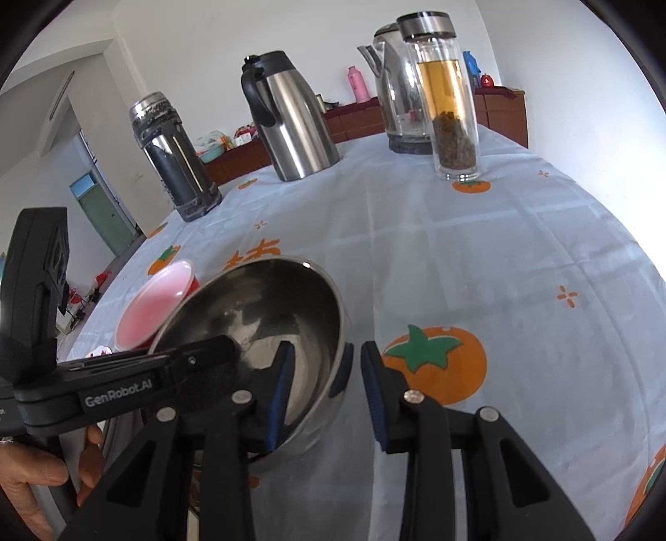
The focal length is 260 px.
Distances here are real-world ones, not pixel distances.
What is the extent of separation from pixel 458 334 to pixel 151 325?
283 mm

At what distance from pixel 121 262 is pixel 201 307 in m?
5.660

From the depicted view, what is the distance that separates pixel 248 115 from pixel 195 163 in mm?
2241

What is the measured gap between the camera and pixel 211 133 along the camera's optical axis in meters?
2.205

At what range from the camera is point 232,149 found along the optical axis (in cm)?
214.1

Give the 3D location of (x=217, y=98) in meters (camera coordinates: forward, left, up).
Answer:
(1.947, 1.114, 1.927)

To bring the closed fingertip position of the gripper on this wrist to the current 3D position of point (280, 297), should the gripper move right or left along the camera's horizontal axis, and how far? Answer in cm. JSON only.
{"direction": "left", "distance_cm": 3.1}

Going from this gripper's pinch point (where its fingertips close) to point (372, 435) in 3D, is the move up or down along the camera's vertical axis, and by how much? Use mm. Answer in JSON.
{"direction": "down", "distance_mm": 43}

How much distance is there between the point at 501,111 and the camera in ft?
4.403

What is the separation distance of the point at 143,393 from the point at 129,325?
0.604 ft

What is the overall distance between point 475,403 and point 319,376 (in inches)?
3.43

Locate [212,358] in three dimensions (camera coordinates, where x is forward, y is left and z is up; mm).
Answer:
(144, 71, -46)

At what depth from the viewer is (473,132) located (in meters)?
0.227

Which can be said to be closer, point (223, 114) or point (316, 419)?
point (316, 419)

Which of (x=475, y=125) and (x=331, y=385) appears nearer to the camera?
(x=331, y=385)

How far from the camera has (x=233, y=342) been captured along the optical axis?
0.166 m

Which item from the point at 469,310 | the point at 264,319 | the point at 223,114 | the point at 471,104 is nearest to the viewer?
the point at 469,310

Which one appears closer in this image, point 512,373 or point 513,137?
point 512,373

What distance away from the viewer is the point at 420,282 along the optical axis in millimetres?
180

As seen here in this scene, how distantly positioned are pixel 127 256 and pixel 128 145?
2642 millimetres

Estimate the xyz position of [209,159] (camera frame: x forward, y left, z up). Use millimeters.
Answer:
(2180, 1185, 1276)

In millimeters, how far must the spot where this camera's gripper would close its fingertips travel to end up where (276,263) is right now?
64

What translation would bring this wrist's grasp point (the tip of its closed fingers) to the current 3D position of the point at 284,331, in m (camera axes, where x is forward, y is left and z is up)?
(0.034, 0.028, 0.006)

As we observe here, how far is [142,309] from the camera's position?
232mm

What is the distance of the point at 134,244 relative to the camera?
4550mm

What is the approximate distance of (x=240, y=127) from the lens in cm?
216.9

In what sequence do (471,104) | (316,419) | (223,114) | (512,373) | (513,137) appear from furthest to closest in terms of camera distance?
(223,114) → (513,137) → (471,104) → (512,373) → (316,419)
